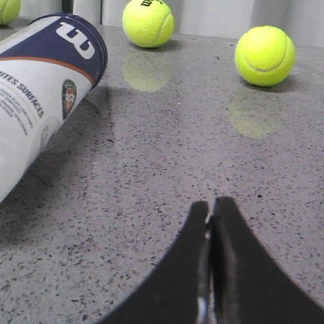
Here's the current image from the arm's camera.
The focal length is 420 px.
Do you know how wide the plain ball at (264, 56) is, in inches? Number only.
2.5

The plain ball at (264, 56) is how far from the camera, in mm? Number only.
435

